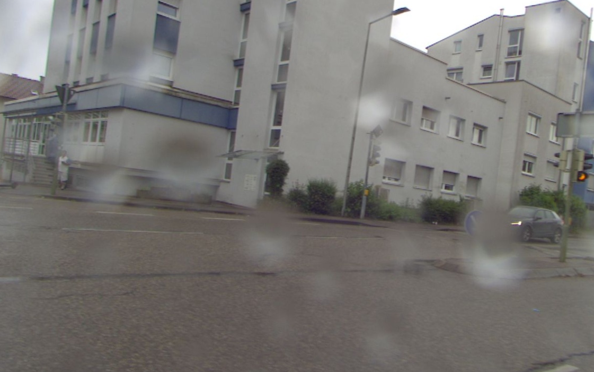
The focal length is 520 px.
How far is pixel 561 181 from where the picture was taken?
3824 cm

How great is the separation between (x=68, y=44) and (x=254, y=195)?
15809 millimetres

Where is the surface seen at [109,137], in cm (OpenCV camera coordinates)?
(-870, -218, 2545)

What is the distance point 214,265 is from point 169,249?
1386 millimetres

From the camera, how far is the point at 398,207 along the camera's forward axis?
24.1m

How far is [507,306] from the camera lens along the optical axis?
25.1 feet

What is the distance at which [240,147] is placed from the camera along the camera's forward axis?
85.4 ft

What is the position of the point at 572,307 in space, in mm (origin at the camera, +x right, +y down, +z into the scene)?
(4573, 1941, 8290)

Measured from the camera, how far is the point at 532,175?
35.7 metres

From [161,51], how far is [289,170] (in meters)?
8.62

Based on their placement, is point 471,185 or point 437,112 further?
point 471,185

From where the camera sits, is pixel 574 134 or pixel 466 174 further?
pixel 466 174

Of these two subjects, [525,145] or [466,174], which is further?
[525,145]

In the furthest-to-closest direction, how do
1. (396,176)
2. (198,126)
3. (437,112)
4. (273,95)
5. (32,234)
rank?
(437,112), (396,176), (198,126), (273,95), (32,234)

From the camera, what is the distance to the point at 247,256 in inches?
390

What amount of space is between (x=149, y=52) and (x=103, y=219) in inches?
529

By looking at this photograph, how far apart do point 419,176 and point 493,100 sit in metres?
8.57

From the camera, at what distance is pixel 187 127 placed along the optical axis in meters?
26.0

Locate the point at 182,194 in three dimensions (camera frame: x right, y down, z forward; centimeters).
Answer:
(-455, 33, 2160)

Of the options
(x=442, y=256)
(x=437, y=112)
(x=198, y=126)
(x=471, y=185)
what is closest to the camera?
(x=442, y=256)

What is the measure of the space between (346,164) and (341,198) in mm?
2028

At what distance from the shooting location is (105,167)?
24572 mm

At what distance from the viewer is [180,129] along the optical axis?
1013 inches
